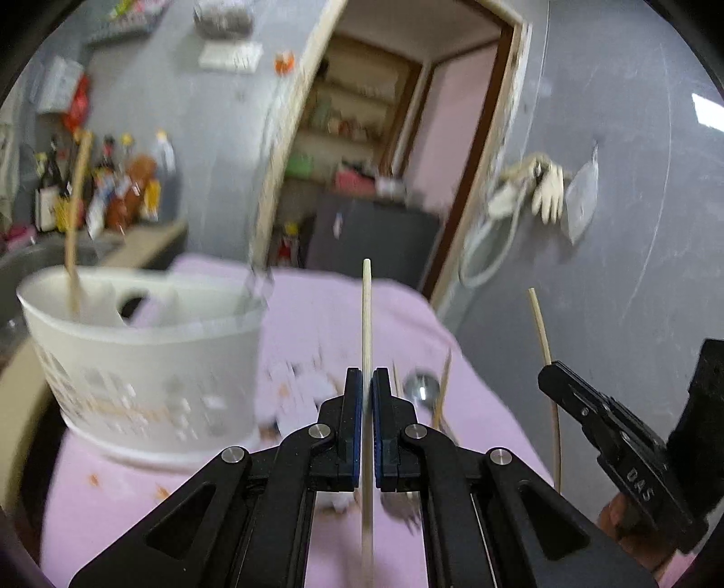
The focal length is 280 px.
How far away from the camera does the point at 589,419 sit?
0.322 feet

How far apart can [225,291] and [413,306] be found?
1.270ft

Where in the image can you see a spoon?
[421, 388]

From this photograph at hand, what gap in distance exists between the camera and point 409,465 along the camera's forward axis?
0.211ft

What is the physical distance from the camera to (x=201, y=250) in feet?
2.351

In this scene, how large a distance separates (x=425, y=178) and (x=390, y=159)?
0.468 meters

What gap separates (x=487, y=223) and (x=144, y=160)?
104.2 cm

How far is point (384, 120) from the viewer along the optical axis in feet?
6.047

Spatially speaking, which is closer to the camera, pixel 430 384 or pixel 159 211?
pixel 430 384

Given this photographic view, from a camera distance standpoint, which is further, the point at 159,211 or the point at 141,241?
the point at 159,211

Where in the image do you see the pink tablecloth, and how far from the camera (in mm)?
(407, 326), 458 mm

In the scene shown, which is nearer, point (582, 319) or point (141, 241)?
point (141, 241)

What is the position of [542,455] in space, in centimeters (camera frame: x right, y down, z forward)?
(57.0, 47.8, 65.1)

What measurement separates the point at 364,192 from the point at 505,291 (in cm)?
91.5

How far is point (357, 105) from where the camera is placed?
173.7 centimetres

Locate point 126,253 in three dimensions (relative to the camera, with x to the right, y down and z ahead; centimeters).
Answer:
(-47.1, -10.3, 39.6)

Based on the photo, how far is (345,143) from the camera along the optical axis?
6.110 feet

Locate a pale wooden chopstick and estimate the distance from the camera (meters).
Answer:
(366, 316), 0.142 meters

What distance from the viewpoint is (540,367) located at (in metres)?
0.746

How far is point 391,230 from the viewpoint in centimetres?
128.3
